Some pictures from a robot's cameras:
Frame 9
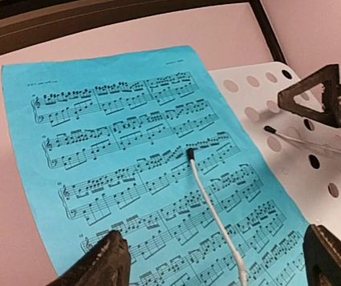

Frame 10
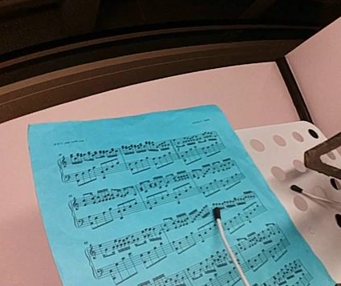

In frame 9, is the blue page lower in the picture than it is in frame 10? No
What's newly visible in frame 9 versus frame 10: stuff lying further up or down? Down
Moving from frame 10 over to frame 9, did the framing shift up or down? Down
